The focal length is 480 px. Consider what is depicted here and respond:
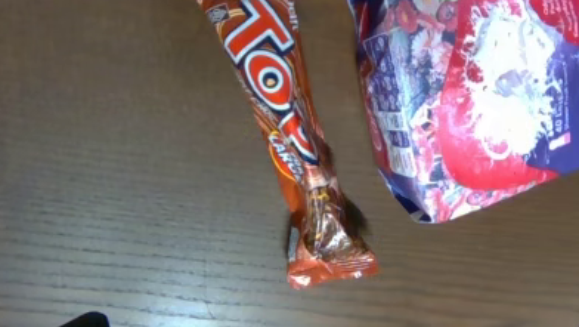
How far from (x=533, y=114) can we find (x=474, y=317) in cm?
15.8

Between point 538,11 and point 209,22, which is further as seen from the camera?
point 209,22

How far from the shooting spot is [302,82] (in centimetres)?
25.7

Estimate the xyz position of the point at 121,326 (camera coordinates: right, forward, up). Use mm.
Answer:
(-92, 276, -90)

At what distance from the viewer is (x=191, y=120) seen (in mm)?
265

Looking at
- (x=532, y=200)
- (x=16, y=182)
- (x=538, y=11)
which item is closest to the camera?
(x=538, y=11)

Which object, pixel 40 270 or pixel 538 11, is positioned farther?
pixel 40 270

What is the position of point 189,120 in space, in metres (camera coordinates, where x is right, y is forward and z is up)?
(-0.052, 0.265, 0.023)

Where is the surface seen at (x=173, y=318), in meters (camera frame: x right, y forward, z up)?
(-0.065, 0.281, -0.089)

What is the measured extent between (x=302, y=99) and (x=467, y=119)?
0.085m

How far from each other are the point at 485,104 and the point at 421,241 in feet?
0.364

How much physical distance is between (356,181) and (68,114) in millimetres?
159

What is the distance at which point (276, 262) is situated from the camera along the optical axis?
28.7 centimetres

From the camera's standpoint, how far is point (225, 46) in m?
0.242

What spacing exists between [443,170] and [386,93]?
0.048 metres

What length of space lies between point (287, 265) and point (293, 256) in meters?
0.016

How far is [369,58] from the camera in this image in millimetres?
238

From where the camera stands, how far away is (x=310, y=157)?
24.8cm

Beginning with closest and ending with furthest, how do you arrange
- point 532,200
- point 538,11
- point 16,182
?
point 538,11 → point 16,182 → point 532,200

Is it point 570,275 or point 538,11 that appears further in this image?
point 570,275

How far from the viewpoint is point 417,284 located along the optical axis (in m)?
0.309

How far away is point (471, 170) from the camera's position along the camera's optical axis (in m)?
0.238

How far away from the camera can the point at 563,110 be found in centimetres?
24.4
